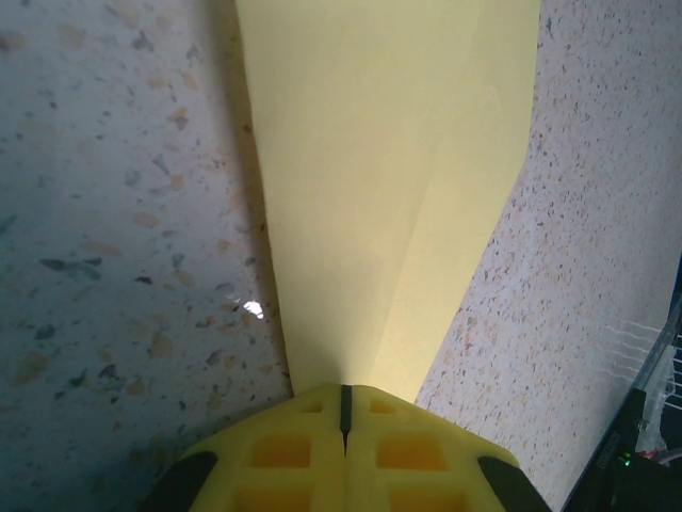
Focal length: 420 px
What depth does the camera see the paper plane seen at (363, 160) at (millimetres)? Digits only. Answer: 85
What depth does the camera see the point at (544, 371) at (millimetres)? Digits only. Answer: 198
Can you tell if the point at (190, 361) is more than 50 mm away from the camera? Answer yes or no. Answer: yes
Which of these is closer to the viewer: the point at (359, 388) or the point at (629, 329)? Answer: point at (359, 388)
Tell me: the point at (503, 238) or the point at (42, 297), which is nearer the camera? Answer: point at (42, 297)
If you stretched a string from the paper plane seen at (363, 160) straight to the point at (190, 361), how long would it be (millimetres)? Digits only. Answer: 50
